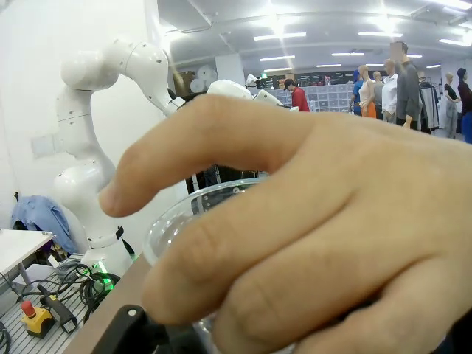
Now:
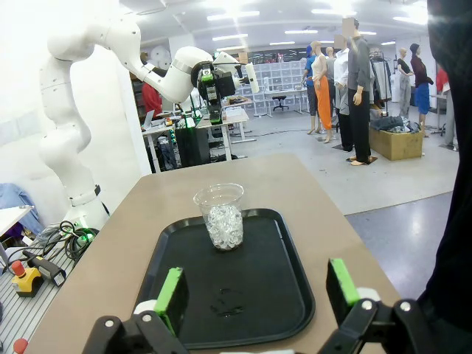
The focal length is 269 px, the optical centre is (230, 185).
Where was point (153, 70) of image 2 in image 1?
[182, 106]
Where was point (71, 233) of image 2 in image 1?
[87, 276]
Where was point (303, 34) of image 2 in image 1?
[349, 56]
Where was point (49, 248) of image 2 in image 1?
[65, 287]
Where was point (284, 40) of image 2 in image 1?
[330, 62]
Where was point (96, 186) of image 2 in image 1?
[119, 227]
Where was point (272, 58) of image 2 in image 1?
[319, 80]
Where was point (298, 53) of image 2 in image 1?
[344, 76]
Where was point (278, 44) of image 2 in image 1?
[325, 66]
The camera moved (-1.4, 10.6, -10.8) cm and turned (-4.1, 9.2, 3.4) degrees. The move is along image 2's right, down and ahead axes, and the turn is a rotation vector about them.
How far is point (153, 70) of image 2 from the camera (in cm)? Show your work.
Same point in image 1: (182, 106)
Lens distortion: too large to triangulate
Depth ≈ 75.0 cm
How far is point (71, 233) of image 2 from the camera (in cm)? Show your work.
Same point in image 1: (87, 276)
Lens distortion: too large to triangulate
Depth ≈ 77.8 cm
